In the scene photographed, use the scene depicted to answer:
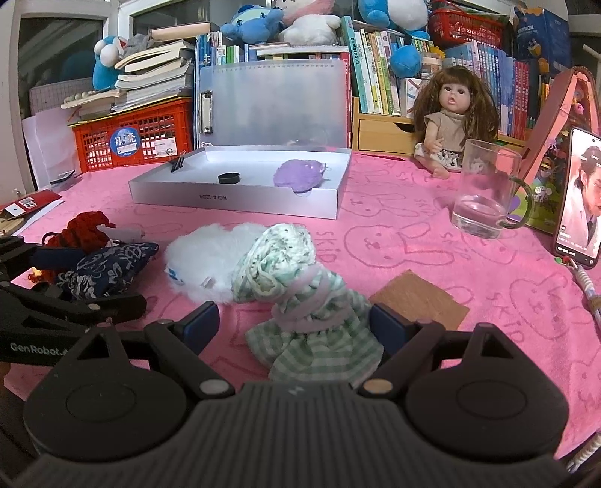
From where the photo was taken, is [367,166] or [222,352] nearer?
[222,352]

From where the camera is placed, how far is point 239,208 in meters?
0.328

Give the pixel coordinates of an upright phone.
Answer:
(579,199)

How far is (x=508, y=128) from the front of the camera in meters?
0.555

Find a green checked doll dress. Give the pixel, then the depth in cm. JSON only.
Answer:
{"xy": [301, 319], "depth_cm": 12.9}

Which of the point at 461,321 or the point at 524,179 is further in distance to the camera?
the point at 524,179

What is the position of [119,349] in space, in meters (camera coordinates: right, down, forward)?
(-0.052, 0.032, 0.065)

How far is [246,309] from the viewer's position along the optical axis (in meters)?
0.192

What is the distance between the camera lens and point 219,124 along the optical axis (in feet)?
1.863

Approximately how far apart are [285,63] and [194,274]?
534mm

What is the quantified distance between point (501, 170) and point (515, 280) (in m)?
0.118

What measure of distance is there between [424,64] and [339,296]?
63.0 centimetres

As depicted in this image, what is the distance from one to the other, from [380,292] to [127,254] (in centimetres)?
19.7

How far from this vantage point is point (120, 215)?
339 millimetres

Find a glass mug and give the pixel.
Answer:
[485, 195]

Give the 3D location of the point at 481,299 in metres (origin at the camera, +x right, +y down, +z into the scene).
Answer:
(0.150, 0.050, 0.189)

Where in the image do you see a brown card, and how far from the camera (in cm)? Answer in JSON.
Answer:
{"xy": [421, 300], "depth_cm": 19.5}

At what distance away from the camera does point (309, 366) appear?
0.400ft

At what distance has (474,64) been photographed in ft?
1.565

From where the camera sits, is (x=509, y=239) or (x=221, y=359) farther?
(x=509, y=239)

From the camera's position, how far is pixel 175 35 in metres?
0.497
